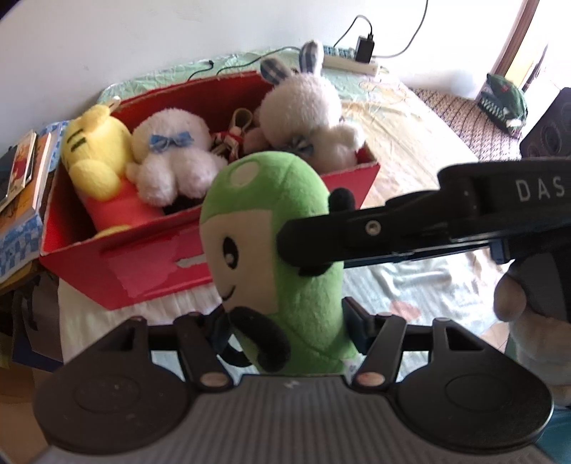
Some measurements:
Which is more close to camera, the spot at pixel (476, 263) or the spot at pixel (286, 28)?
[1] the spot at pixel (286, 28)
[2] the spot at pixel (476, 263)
[2]

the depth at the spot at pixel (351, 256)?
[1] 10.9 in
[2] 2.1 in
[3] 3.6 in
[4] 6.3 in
[3]

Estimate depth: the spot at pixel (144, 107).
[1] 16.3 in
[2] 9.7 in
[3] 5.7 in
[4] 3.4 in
[2]

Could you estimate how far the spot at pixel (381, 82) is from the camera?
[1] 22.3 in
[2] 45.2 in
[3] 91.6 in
[1]

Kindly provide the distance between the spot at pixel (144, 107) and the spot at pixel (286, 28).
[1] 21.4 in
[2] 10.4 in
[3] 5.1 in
[1]

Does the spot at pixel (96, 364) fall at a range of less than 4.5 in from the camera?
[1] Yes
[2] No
[1]

